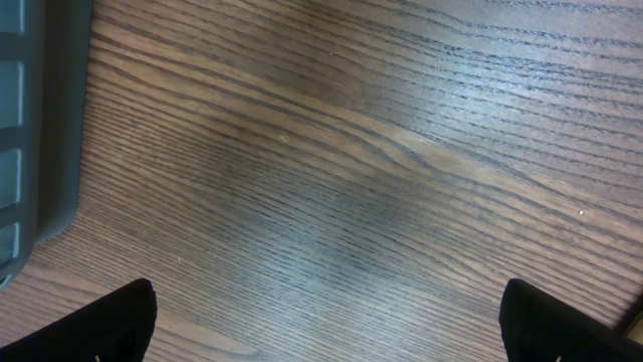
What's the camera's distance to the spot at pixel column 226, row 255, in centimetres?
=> 19.2 cm
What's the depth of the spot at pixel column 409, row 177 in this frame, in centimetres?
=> 16.3 cm
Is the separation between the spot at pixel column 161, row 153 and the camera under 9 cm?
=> nope
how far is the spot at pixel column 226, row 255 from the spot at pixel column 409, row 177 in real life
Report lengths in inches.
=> 4.5 in
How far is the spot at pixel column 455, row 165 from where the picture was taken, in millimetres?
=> 158 mm
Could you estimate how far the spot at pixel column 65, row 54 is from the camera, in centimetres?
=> 15.6 cm
